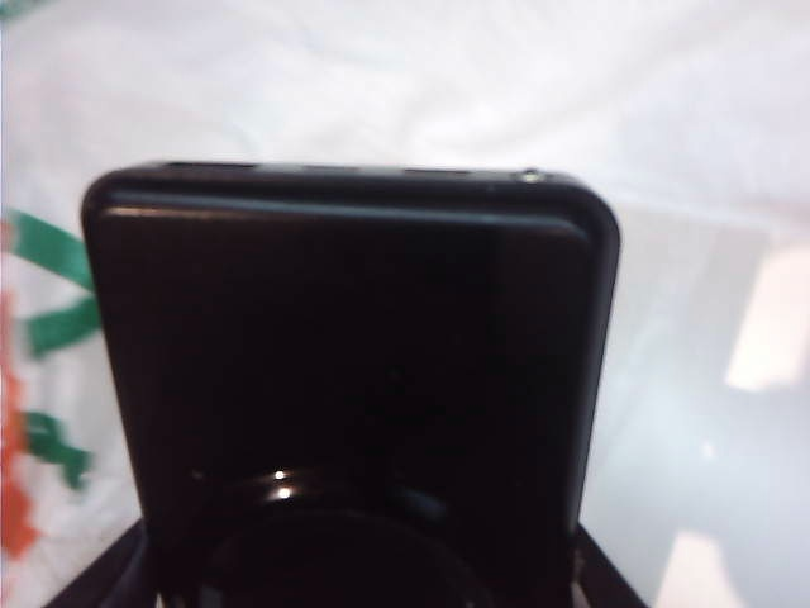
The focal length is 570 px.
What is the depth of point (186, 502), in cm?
8.7
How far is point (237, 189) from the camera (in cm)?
7.4
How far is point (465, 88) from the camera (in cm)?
21.6
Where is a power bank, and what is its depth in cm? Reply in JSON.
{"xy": [353, 380], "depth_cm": 7.8}
